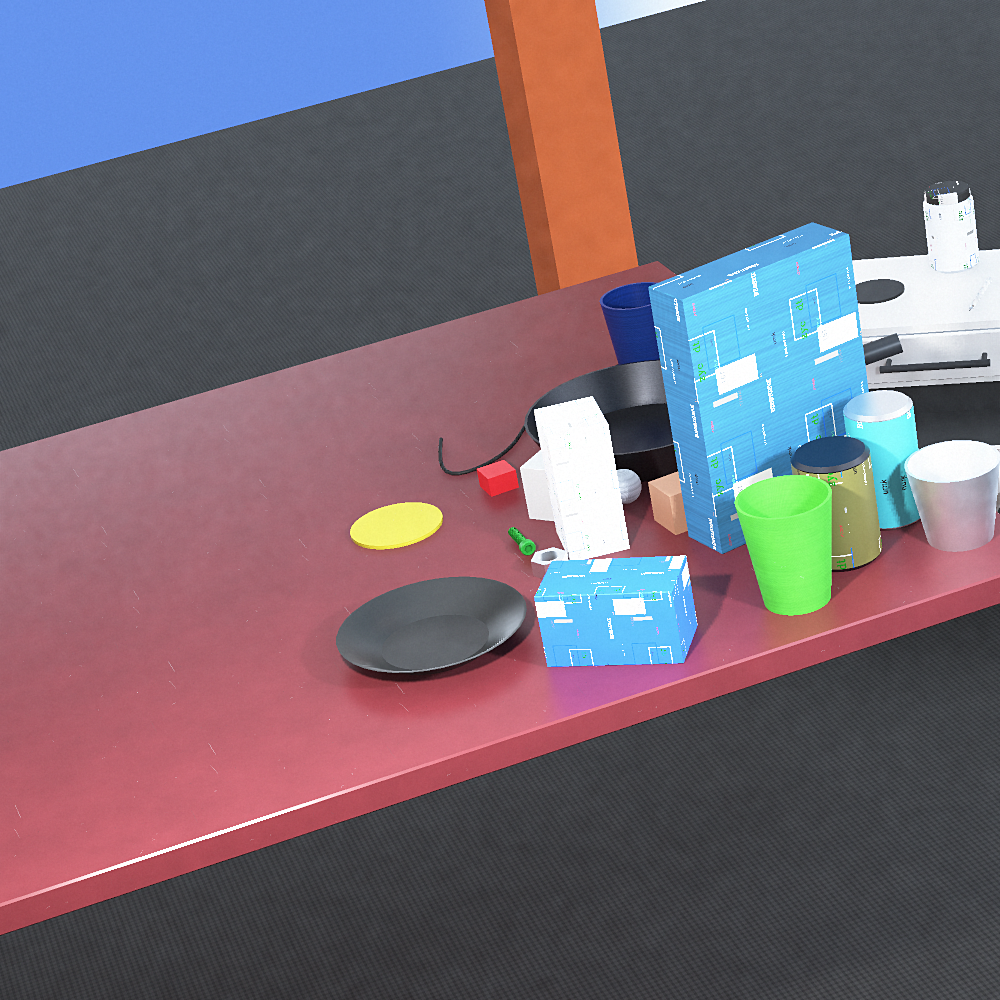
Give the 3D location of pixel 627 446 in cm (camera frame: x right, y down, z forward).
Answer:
(13.6, -5.7, 274.5)

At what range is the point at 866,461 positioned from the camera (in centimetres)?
238.0

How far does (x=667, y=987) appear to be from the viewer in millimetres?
3148

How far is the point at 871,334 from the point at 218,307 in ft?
7.222

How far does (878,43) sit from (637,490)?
164.22 inches

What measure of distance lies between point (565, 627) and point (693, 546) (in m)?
0.241

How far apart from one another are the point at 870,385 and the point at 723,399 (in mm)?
1417

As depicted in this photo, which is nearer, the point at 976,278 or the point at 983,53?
the point at 976,278

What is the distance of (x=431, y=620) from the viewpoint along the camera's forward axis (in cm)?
246.5

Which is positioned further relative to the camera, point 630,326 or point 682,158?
point 682,158

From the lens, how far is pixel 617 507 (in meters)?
2.515

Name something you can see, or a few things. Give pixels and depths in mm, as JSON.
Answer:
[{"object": "ball", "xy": [628, 485], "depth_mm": 2607}]

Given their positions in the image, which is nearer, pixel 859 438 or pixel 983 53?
pixel 859 438

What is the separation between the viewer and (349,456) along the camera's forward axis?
2.862 meters

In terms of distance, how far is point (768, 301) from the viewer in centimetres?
242.9

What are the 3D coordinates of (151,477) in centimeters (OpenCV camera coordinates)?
(-39.3, -2.5, 290.7)

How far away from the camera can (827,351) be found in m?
2.483

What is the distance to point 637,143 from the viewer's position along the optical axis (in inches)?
242.17
